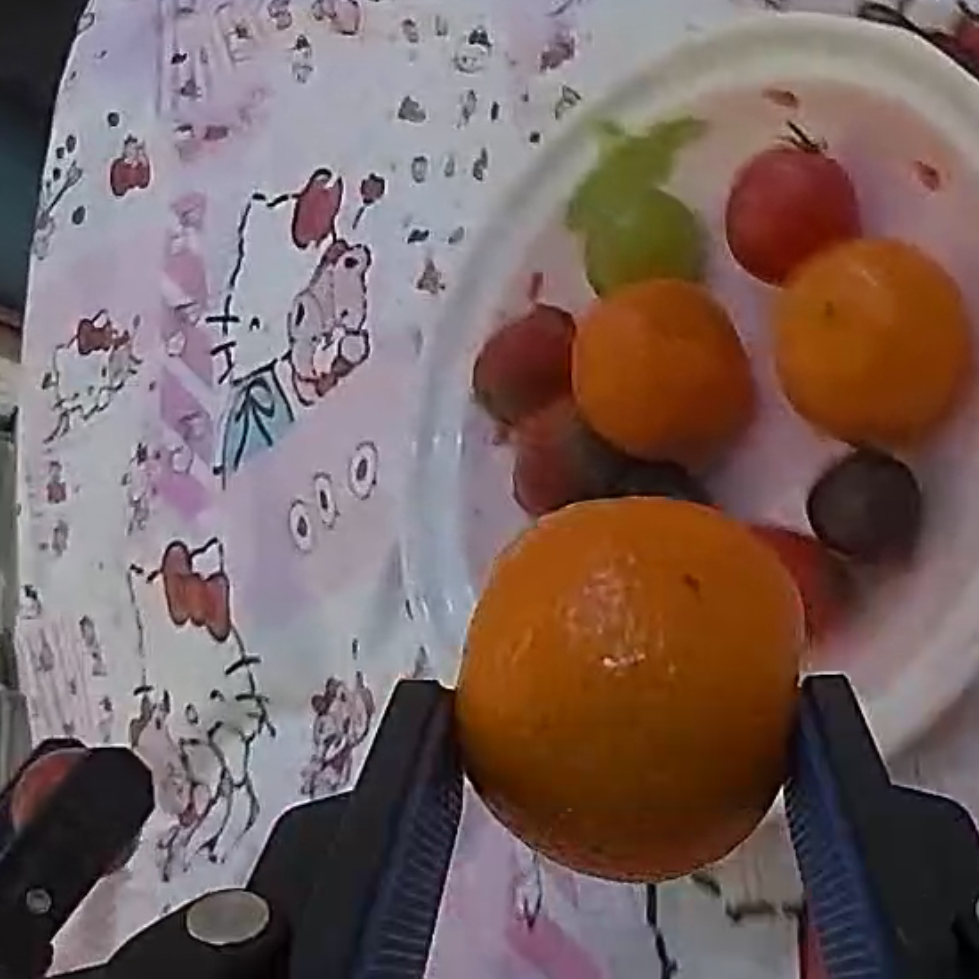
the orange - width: 1.4 inches
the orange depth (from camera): 4.2 inches
